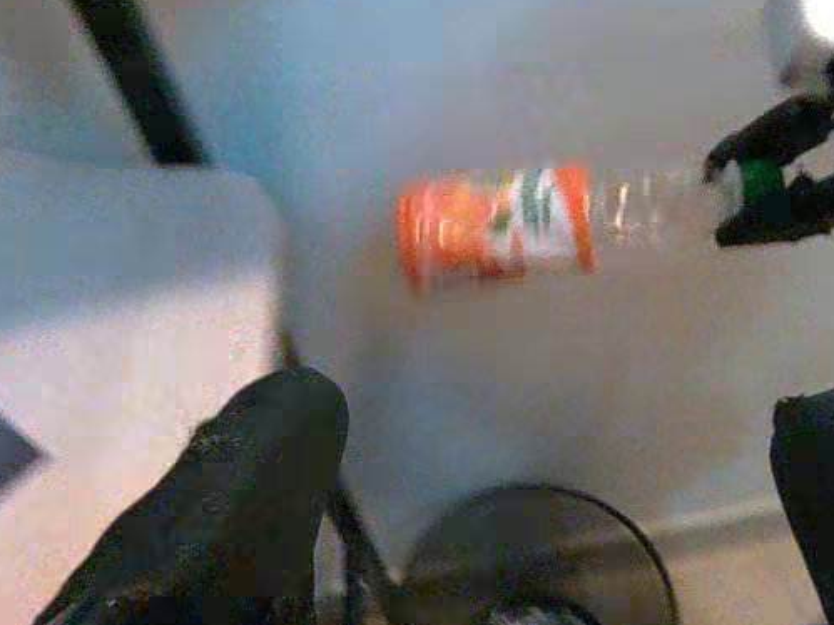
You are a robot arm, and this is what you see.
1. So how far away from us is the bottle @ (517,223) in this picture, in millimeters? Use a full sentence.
The distance from the camera to the bottle @ (517,223) is 335mm.
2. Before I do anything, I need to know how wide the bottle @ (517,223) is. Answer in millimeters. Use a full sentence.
The bottle @ (517,223) measures 53mm across.
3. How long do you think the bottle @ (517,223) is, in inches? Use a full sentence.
The estimate for the length of the bottle @ (517,223) is 6.7in.
